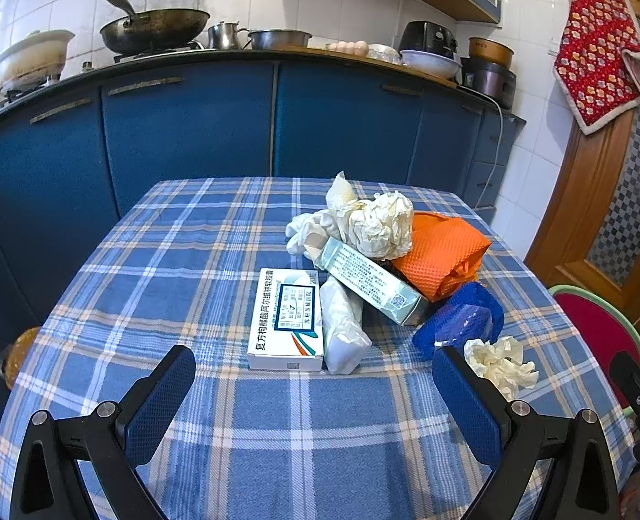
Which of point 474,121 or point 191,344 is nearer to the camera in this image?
point 191,344

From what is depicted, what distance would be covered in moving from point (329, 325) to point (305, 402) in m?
0.054

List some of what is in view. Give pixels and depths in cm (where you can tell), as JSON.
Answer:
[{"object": "blue mesh bag", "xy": [462, 319]}, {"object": "blue plaid table", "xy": [185, 273], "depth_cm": 25.2}, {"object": "orange mesh bag", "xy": [444, 252]}, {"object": "white medicine box", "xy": [287, 322], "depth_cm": 19.3}, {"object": "wok", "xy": [153, 28]}, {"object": "folded white wrapper", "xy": [343, 331], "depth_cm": 17.2}]

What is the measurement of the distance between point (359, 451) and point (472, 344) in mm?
96

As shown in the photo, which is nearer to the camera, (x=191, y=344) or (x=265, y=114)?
(x=191, y=344)

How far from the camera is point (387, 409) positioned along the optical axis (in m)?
0.160

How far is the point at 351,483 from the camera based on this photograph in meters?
0.120

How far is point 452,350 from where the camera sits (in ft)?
0.326

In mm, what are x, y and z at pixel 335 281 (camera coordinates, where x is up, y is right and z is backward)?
(-16, 12, -209)

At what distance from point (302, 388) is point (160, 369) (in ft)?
0.356

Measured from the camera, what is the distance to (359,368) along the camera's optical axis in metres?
0.186

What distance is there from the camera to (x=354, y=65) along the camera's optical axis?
22.43 inches

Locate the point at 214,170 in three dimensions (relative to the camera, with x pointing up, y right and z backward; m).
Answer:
(0.202, -0.236, -0.581)

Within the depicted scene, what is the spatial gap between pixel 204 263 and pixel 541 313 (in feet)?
1.200

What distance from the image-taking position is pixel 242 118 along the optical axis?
1.778 feet

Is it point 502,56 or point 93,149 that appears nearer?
point 93,149

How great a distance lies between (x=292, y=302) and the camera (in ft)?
0.683

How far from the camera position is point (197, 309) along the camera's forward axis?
0.217 m
